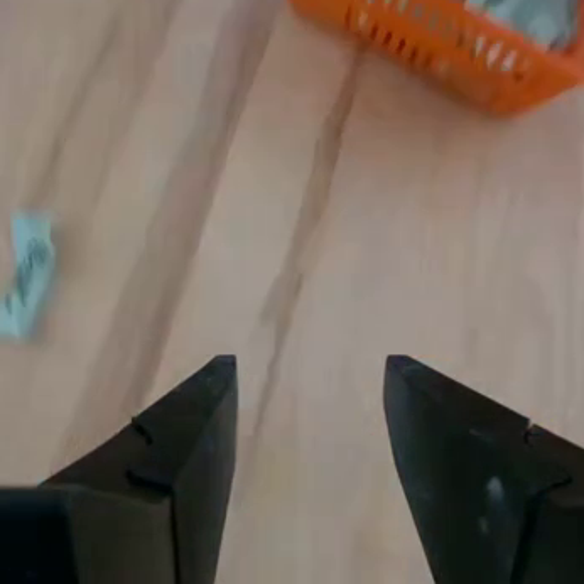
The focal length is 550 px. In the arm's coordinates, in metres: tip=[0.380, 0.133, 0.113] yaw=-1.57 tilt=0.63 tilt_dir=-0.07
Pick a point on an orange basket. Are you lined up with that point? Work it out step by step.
Orange basket: at (405, 16)
Going straight down, the gripper lands at: (267, 407)
Offset right in the picture ≈ 0.055 m
Offset up in the picture ≈ 0.157 m
Picture right, in the arm's axes = (cos(yaw), sin(yaw)) = (cos(-1.57), sin(-1.57)) = (0.001, -1.000)
Picture up, in the arm's axes = (-sin(yaw), cos(yaw)) = (1.000, 0.001)
Move = offset right * picture right + offset up * picture up = 0.055 * (0.001, -1.000) + 0.157 * (1.000, 0.001) = (0.157, -0.055) m
Target = tip + move = (0.380, 0.133) + (0.157, -0.055) = (0.537, 0.078) m
Length of the move = sqrt(0.157^2 + (-0.055)^2) = 0.166 m
Lined up (within 0.02 m)? 0.166 >= 0.02, so no
